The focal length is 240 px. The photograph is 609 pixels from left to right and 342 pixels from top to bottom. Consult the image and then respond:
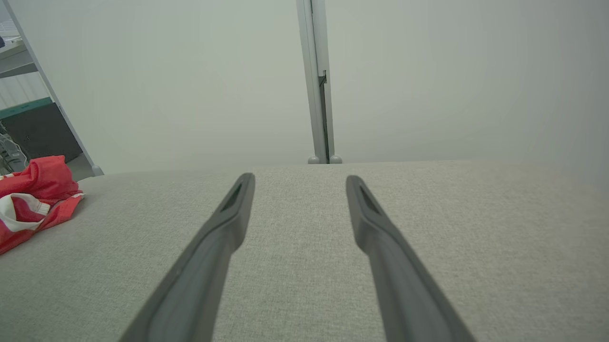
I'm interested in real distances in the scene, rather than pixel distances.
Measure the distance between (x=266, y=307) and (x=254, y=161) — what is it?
623 mm

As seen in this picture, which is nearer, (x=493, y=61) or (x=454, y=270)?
(x=454, y=270)

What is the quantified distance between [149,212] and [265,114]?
44.0cm

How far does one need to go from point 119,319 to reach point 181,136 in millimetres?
702

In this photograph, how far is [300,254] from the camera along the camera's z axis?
0.811ft

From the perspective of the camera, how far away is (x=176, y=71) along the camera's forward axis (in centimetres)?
70.4

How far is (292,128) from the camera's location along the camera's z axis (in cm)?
71.6

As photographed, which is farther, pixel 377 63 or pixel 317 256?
pixel 377 63

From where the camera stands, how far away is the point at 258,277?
0.748ft

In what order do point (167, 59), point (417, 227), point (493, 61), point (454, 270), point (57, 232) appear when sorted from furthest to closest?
point (167, 59) → point (493, 61) → point (57, 232) → point (417, 227) → point (454, 270)

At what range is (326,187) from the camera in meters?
0.358

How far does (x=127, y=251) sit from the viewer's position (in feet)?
0.940

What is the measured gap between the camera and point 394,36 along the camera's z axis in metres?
0.553

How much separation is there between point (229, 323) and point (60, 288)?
0.222m

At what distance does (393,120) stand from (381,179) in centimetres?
34.4

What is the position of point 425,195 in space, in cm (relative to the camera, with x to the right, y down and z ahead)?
(16.6, 3.8, 31.5)

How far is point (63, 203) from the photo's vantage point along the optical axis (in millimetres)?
379

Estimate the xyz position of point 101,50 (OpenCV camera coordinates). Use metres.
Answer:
(-0.646, -0.376, 0.718)

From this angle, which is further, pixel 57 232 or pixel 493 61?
pixel 493 61

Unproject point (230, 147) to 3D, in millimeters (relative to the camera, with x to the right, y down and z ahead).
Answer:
(-246, -68, 792)

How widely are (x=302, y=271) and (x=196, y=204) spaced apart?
217 mm

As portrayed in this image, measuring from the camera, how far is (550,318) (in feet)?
0.539

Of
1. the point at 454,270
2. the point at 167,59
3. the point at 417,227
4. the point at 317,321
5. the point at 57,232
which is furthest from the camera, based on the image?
the point at 167,59
